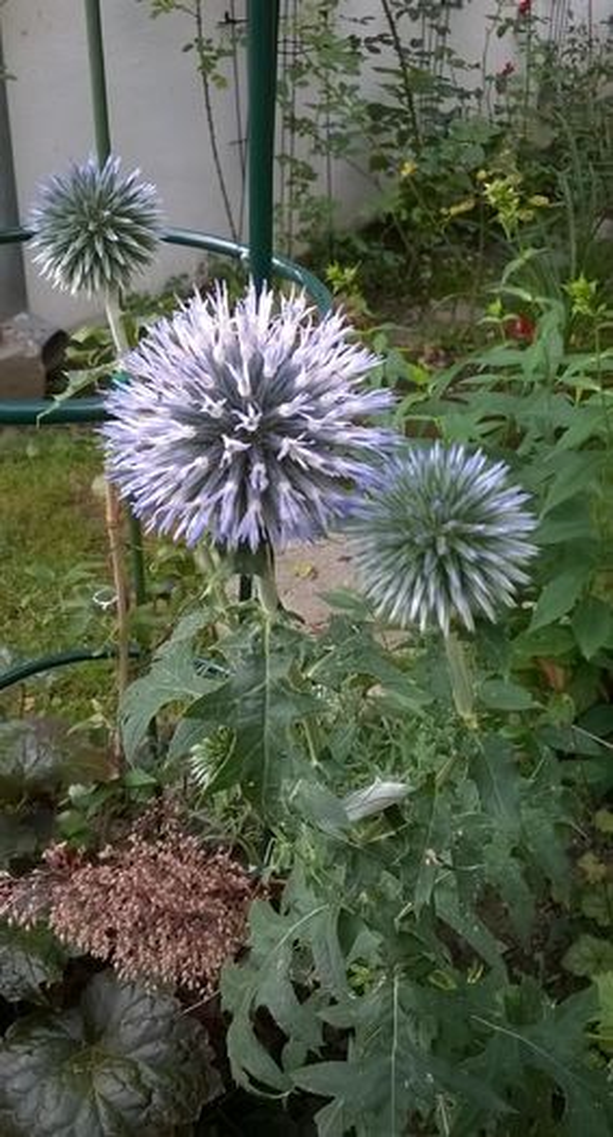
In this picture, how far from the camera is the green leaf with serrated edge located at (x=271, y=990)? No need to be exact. approximately 20 inches
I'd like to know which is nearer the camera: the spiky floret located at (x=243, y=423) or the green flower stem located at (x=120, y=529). the spiky floret
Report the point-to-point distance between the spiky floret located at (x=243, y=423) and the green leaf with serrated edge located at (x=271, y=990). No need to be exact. approximately 6 inches
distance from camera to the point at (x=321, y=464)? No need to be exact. approximately 17 inches
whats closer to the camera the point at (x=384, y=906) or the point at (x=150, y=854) the point at (x=384, y=906)
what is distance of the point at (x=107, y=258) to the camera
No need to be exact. approximately 21 inches
